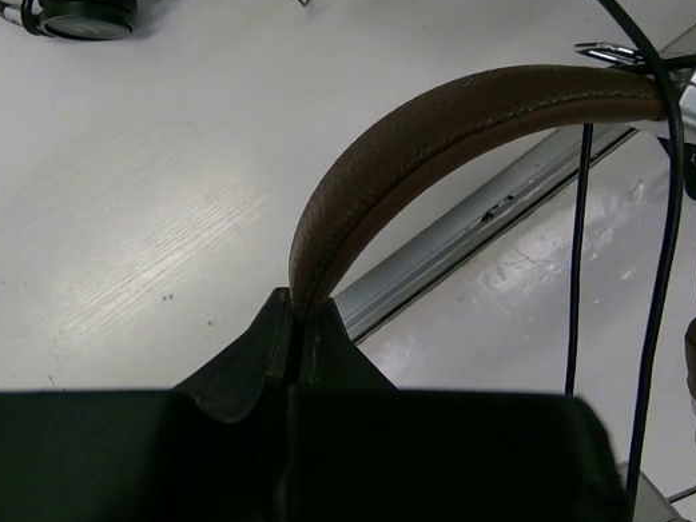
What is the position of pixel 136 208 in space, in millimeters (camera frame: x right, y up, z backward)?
(-172, 43, -419)

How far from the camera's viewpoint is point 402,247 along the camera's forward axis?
1.465 ft

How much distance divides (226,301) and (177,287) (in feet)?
0.14

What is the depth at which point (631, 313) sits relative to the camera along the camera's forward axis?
1.528 feet

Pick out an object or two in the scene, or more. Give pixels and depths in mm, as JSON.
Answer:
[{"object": "headphones", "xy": [460, 119], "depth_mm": 105}, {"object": "table", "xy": [99, 214], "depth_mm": 416}]

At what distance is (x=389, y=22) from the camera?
42.9 cm

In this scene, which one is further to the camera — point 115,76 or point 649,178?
point 649,178

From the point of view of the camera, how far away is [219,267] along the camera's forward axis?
0.43m

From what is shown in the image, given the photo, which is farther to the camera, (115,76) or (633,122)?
(115,76)

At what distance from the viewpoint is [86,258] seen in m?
0.42

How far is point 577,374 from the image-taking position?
0.47 meters

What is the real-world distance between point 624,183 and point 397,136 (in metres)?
0.41

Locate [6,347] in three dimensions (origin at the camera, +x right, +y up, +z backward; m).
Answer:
(-0.279, -0.071, -0.416)

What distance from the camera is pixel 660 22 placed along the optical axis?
0.46 m

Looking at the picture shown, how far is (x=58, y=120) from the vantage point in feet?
1.33

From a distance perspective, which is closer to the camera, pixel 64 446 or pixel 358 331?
pixel 64 446

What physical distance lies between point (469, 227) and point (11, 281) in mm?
382

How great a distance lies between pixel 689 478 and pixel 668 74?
1.643 ft
